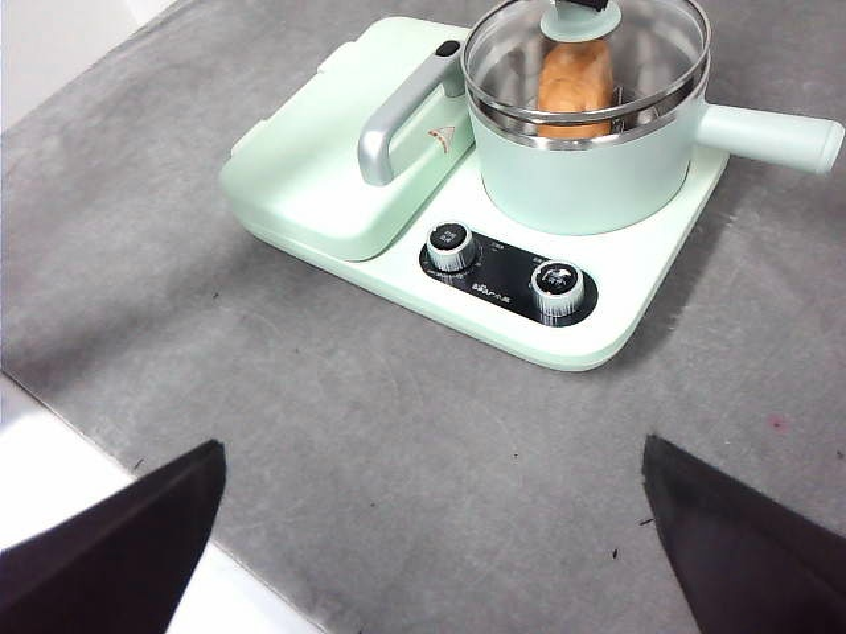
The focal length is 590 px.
If you widened the canvas to add room next to the steel handle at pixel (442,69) on the side away from the orange-brown potato, which edge would you extend, right or left?
Answer: left
Coming at the orange-brown potato from the side nearest the gripper: is that from the left or right in the image?
Answer: left
Would a block dropped immediately to the image-right of the steel handle crowd the space between the steel handle and the lid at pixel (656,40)?
Answer: yes
